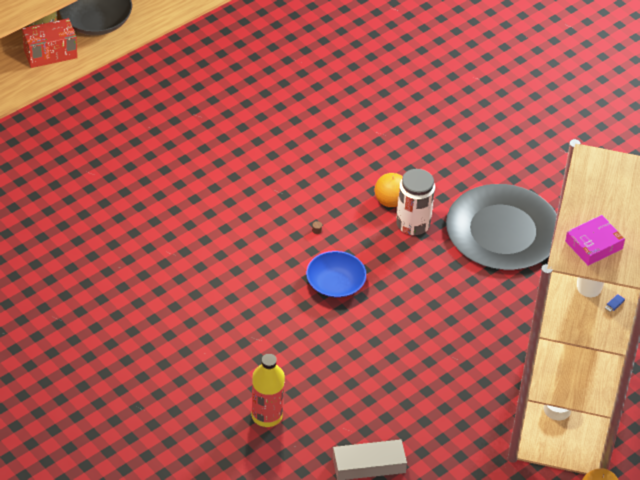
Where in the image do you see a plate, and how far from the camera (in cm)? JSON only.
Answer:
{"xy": [502, 226], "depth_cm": 489.7}

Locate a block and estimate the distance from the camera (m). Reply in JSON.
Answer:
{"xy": [369, 460], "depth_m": 4.417}

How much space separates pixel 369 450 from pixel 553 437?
1.281 ft

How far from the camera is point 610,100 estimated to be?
5.185 metres

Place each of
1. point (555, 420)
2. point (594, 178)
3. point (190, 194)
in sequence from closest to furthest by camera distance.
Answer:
point (594, 178) → point (555, 420) → point (190, 194)

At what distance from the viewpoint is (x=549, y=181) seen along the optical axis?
5.001m

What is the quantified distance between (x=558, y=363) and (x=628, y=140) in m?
0.892

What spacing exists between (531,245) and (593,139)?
38.0 cm

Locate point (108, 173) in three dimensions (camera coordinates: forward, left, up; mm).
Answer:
(4961, 481, 151)

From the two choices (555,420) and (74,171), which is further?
(74,171)

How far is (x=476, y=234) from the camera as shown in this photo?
4.878 metres

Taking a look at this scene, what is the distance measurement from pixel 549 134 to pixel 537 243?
1.157 ft

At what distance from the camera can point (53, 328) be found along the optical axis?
465.5 centimetres

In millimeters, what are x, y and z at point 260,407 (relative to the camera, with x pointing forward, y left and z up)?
(4462, 122, -343)

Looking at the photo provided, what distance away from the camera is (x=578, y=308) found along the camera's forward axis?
4228mm

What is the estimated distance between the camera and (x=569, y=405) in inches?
170.03

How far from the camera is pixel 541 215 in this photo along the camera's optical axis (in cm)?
491.6

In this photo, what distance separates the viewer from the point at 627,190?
4170mm

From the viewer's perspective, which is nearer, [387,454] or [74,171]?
[387,454]
